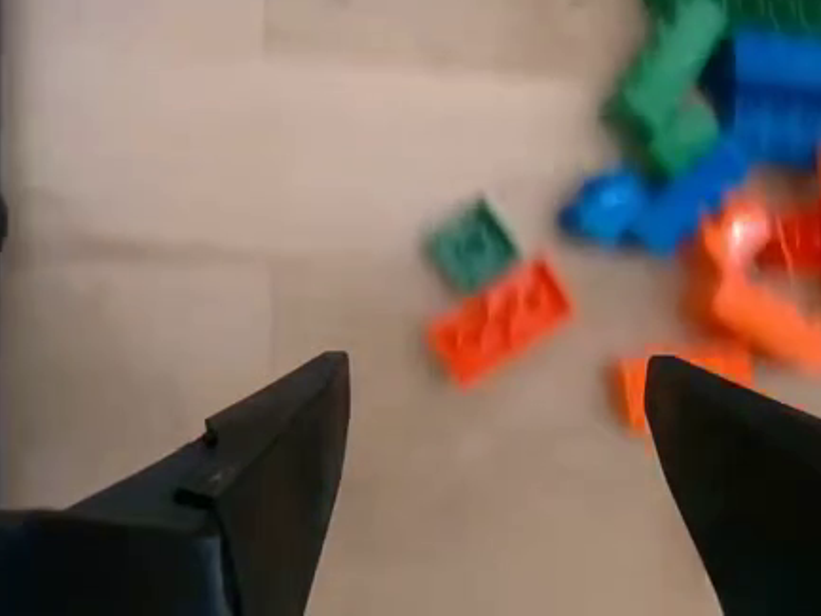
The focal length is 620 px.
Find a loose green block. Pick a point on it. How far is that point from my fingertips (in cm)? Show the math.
Where the fingertips would meet: at (494, 388), depth: about 11.0 cm
Loose green block: at (473, 243), depth: about 28.1 cm
Forward = object depth - fingertip depth = 28.1 - 11.0 = 17.1 cm
Right of the fingertips: about 0.6 cm
Down from the fingertips: about -3.6 cm
Total distance = sqrt(forward^2 + right^2 + down^2) = sqrt(17.1^2 + 0.6^2 + (-3.6)^2) = 17.5 cm
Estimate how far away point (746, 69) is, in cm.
27.9
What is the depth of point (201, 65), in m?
0.281
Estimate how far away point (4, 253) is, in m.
0.272
